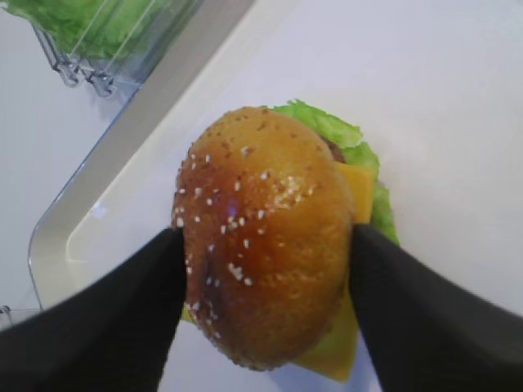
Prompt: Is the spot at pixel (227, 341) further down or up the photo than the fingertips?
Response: Down.

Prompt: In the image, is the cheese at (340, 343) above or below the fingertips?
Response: Below.

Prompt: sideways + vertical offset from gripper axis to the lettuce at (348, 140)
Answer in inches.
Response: Right by 1.5 inches, up by 0.9 inches.

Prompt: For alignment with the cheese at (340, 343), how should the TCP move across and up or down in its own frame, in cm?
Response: Right by 2.8 centimeters, down by 4.0 centimeters.

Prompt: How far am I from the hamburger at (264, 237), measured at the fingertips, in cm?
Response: 1.8 centimeters.

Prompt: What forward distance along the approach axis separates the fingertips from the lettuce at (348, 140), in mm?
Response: 64 millimeters.

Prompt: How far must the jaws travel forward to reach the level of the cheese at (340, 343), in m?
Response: 0.012 meters.

